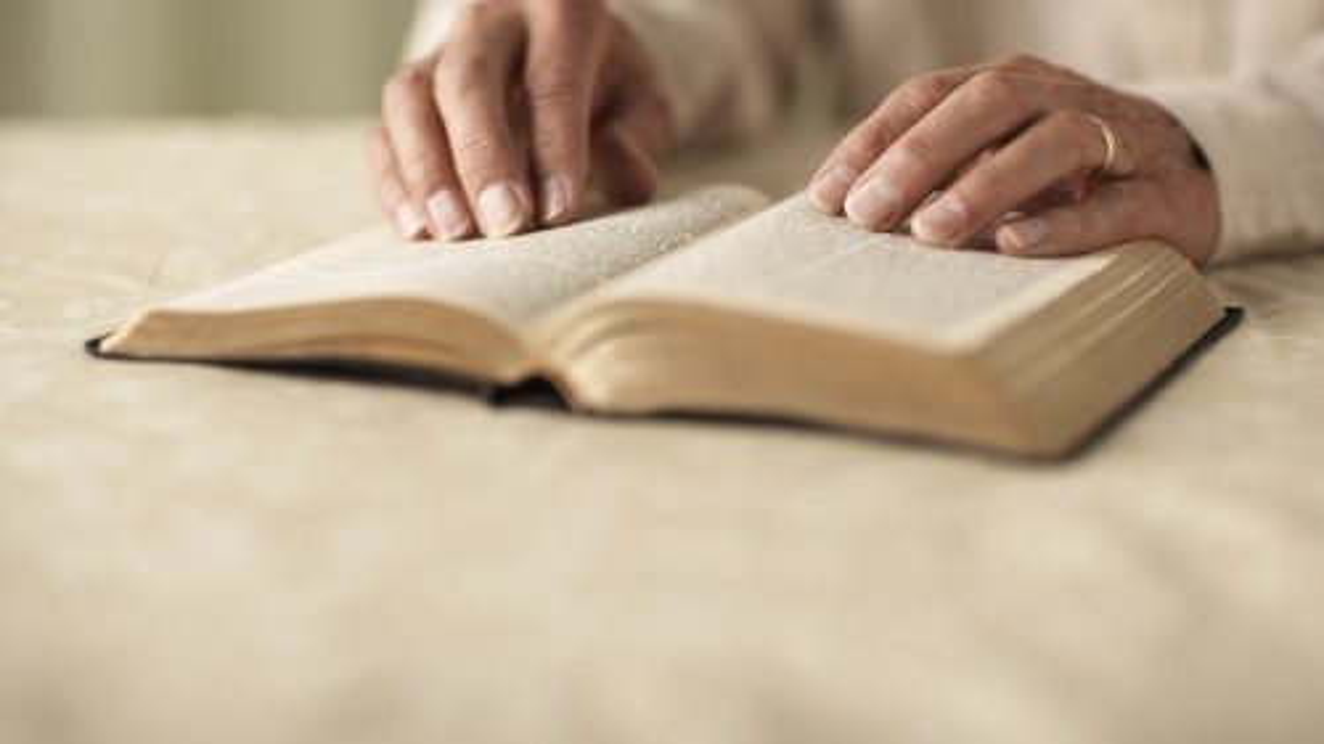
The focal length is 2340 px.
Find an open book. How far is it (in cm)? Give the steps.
Location: (726, 321)
Endpoints: (107, 337), (1219, 321)
Size in the image = sqrt((1219 - 107)^2 + (337 - 321)^2) = 1112 px
Actual size ≈ 31.0 cm
Distance from the camera = focal length * actual size / size in the image = 2340 * 31.0 / 1112 = 65.2 cm
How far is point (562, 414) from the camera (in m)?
0.654
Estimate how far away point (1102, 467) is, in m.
0.614
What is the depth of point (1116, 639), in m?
0.543
